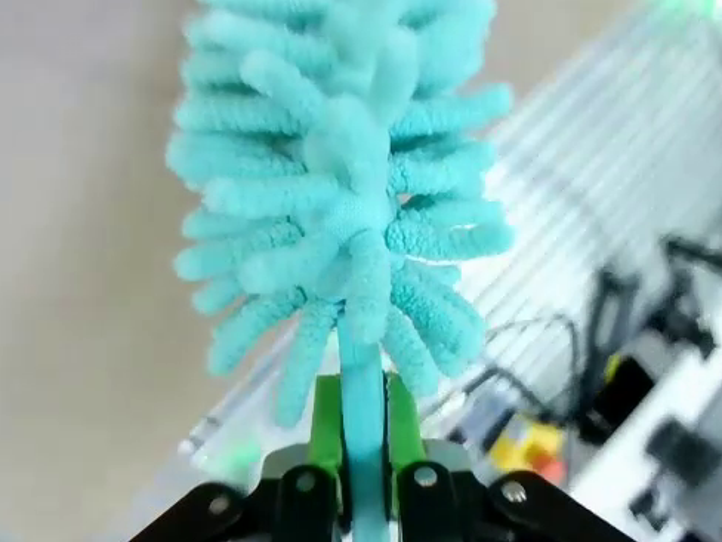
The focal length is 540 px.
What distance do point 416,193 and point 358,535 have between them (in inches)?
3.31

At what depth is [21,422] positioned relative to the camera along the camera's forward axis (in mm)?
293

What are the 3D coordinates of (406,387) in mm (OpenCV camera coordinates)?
(10, 27, 120)

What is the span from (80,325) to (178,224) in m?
0.09

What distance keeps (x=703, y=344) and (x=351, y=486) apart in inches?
28.61

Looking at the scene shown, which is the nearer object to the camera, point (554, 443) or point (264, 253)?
point (264, 253)

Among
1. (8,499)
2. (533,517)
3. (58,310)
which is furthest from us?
(8,499)

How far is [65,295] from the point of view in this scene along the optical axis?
0.28 metres

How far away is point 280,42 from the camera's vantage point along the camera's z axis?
9.6cm

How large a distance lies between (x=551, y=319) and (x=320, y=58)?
606mm

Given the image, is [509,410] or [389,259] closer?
[389,259]

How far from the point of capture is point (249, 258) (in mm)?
101

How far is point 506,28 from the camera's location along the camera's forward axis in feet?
1.07

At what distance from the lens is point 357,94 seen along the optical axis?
0.10 m

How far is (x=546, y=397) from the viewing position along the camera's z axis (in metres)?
0.69

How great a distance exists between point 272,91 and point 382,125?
0.071 feet

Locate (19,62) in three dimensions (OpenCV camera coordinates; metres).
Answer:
(-0.178, -0.109, 0.226)

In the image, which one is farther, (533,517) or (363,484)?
(363,484)

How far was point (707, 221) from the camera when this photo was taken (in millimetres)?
721

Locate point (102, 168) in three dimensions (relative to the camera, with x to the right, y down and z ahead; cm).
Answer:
(-14.0, -5.6, 26.6)

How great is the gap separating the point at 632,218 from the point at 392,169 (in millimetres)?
647

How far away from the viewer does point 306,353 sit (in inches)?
4.44

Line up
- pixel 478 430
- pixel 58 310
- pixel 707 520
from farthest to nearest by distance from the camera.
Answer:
pixel 707 520 > pixel 478 430 > pixel 58 310
